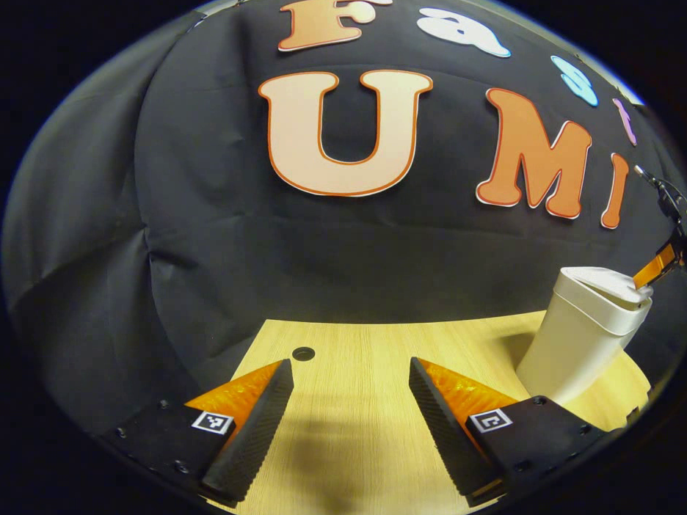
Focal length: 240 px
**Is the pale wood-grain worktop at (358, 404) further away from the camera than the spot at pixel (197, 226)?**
nope

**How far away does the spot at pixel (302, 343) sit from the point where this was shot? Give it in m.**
0.579 m

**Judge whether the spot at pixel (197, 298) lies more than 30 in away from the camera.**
nope

